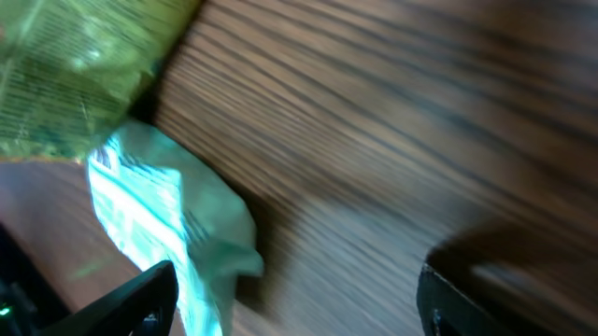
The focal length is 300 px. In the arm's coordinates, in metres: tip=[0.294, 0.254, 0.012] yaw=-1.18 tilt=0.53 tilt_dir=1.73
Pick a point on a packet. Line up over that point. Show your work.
Packet: at (173, 215)
Where the gripper would land: (326, 243)
Error right in the picture ≈ -0.050 m
Error up in the picture ≈ 0.011 m
Picture right, in the arm's axes = (cos(yaw), sin(yaw)) = (cos(-1.18), sin(-1.18)) = (0.381, -0.925)
Picture up, in the arm's axes = (-sin(yaw), cos(yaw)) = (0.925, 0.381)
Move = error right · picture right + error up · picture up = -0.050 · (0.381, -0.925) + 0.011 · (0.925, 0.381) = (-0.009, 0.050) m
Target = tip + move = (0.294, 0.254) + (-0.009, 0.050) = (0.285, 0.304) m
Length of the move = √((-0.009)² + 0.050²) = 0.051 m
Lined up already (within 0.02 m)? 0.051 ≥ 0.02, so no
